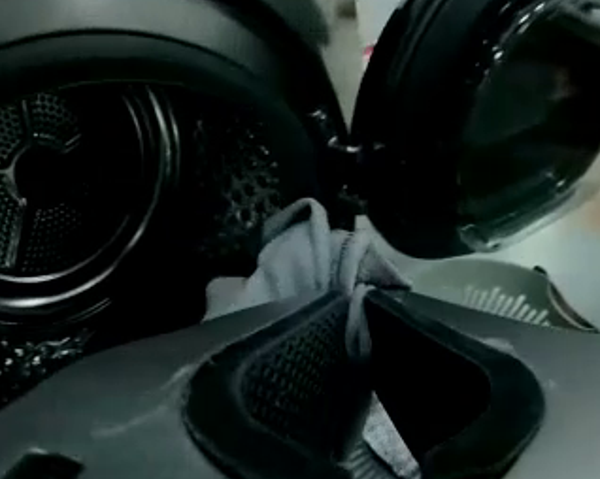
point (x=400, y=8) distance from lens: 15.7 cm.
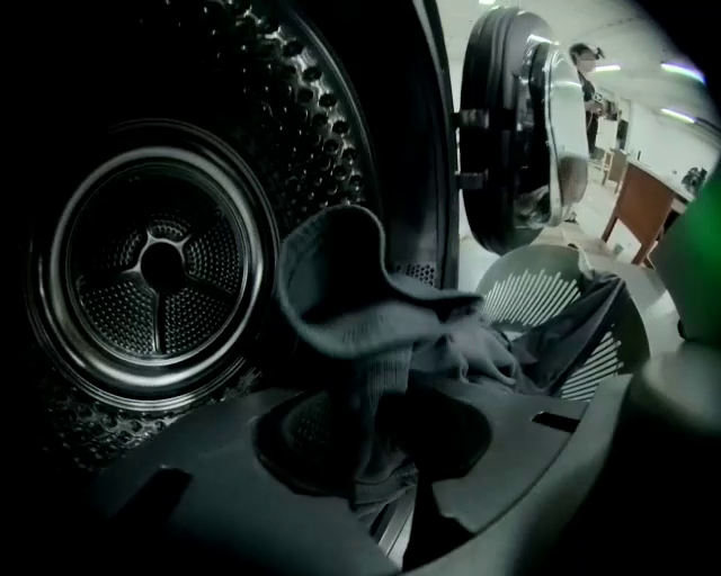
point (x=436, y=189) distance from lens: 15.7 cm.
